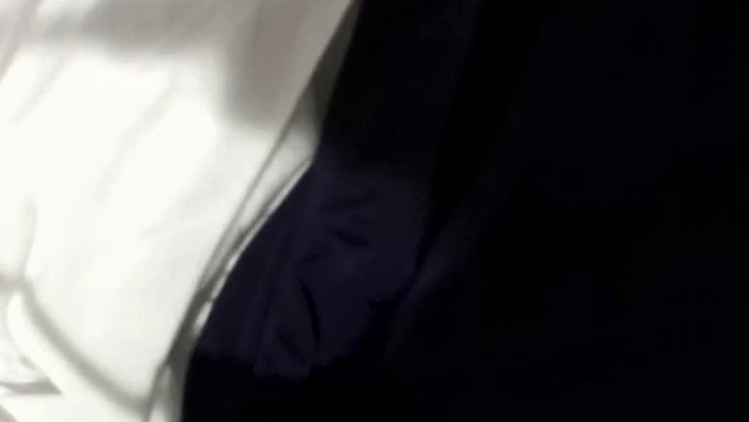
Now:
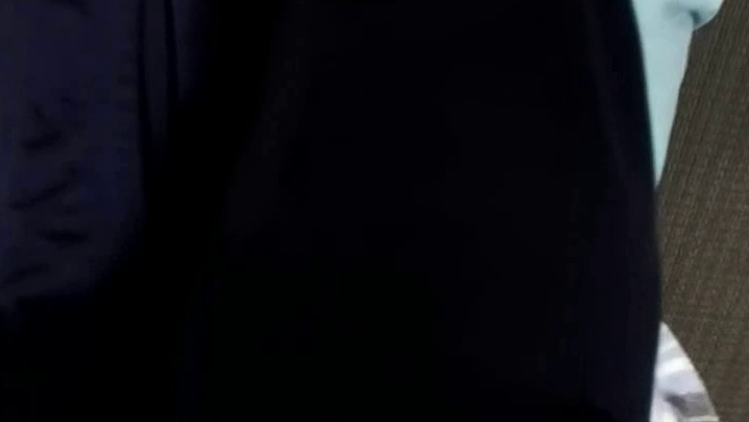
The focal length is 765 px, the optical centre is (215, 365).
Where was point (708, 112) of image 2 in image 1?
out of view
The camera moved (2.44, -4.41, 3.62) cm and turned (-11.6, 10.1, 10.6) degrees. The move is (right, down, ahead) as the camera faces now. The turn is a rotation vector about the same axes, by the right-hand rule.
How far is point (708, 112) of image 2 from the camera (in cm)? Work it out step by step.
In image 1: out of view, so can't triangulate
Depth ≈ 112.3 cm
